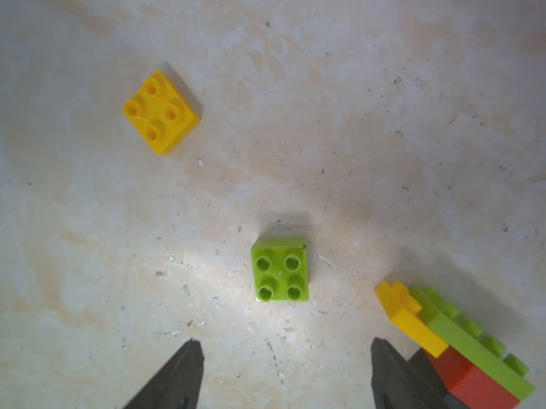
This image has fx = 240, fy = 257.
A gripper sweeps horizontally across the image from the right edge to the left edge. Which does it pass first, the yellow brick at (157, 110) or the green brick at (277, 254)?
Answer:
the green brick
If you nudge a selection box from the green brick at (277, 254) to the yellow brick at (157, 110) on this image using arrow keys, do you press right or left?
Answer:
left
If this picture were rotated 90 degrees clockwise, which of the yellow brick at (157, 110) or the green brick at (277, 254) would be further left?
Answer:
the green brick
